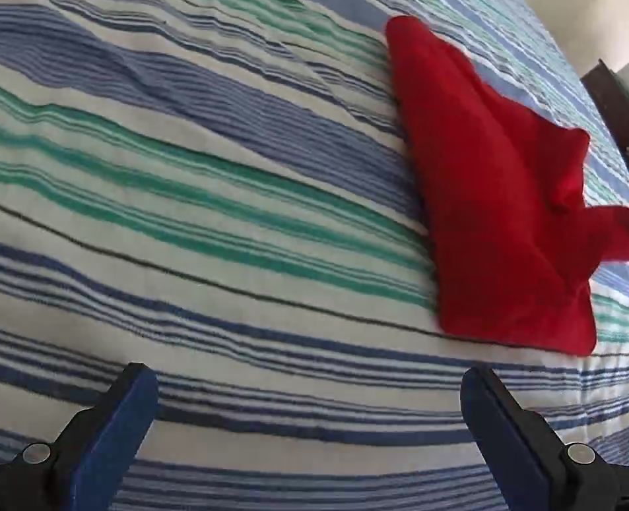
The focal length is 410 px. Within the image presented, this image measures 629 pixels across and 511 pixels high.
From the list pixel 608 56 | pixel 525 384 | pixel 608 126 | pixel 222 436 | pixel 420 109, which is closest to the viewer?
pixel 222 436

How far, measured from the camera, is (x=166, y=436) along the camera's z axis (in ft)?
0.371

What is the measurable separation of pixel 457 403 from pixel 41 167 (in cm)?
20.7

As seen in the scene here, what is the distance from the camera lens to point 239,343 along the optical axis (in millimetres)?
140

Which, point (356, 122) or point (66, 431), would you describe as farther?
point (356, 122)

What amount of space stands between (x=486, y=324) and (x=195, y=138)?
17.0 cm

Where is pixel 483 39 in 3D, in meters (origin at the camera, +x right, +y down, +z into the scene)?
(0.225, -0.286, 0.453)

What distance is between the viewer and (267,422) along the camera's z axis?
0.131 meters

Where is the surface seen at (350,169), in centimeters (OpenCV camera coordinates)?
(1.9, -4.6, 21.2)

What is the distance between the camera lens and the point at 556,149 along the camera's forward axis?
0.274 metres

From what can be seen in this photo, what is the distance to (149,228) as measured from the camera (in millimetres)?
143

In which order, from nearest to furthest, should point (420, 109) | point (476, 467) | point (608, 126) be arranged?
point (476, 467) < point (420, 109) < point (608, 126)

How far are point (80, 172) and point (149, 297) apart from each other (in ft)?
0.194

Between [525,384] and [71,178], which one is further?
[525,384]

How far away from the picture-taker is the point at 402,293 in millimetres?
189

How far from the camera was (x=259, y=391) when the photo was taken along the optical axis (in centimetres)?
13.5

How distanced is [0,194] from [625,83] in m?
2.359

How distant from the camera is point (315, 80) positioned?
0.775 ft

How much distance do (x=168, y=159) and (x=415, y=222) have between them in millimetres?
132

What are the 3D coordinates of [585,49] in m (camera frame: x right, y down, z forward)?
(1.999, -1.511, 2.215)

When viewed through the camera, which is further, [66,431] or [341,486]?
[341,486]

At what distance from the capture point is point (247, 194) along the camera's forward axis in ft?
0.568

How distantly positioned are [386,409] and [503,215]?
4.86 inches
